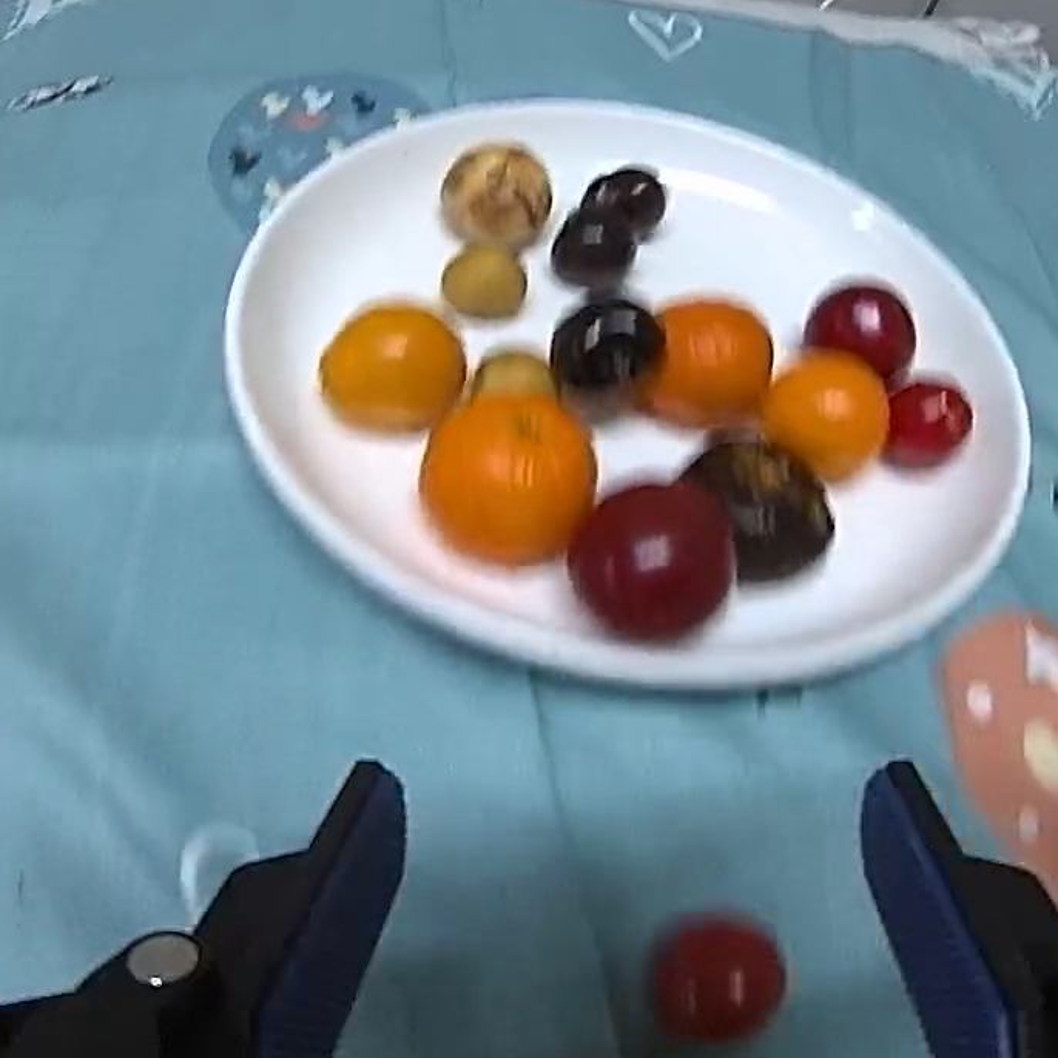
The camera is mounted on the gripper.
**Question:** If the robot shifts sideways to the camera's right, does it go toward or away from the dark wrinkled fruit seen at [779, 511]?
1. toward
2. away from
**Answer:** 1

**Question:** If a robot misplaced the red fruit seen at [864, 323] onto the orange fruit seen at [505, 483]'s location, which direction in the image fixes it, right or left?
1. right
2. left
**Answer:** 1

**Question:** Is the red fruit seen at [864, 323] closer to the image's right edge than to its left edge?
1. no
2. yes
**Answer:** 2

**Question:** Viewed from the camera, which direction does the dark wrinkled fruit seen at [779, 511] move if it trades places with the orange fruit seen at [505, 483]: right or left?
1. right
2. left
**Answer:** 2

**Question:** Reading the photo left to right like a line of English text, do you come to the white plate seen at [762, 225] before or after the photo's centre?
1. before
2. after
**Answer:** 2

